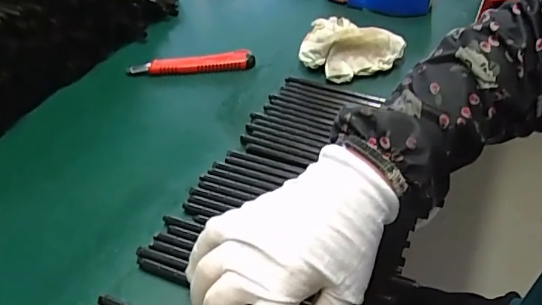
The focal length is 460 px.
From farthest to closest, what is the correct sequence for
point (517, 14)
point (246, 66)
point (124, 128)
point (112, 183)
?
point (246, 66)
point (124, 128)
point (112, 183)
point (517, 14)

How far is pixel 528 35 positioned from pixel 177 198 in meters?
0.28

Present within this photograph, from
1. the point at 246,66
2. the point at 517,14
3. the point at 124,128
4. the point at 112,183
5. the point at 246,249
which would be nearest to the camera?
the point at 246,249

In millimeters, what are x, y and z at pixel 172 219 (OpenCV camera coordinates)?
(-76, 52, 368)

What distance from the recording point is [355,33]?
0.49 metres

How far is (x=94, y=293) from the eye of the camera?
334 millimetres

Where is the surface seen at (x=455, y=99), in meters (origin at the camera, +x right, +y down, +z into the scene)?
(0.119, -0.034, 0.291)

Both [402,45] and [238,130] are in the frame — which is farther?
[402,45]

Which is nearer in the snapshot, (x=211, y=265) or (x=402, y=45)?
(x=211, y=265)

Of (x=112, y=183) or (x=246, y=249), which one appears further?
(x=112, y=183)

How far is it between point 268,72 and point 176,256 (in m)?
0.24

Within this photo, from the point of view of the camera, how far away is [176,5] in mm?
623

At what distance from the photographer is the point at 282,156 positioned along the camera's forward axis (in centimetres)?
40.8

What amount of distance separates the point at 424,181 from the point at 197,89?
292 mm

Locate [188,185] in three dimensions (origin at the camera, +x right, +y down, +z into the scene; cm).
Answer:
(-6.9, 2.8, 40.0)

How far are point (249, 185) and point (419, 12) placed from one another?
0.36m

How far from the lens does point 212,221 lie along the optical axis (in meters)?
0.30

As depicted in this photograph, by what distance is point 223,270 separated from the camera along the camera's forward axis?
0.27 metres

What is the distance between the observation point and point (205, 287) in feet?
0.92

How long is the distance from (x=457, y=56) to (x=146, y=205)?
10.36 inches

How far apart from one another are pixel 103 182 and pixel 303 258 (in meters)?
0.22

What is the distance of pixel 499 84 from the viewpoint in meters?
0.29

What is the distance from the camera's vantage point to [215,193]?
382mm
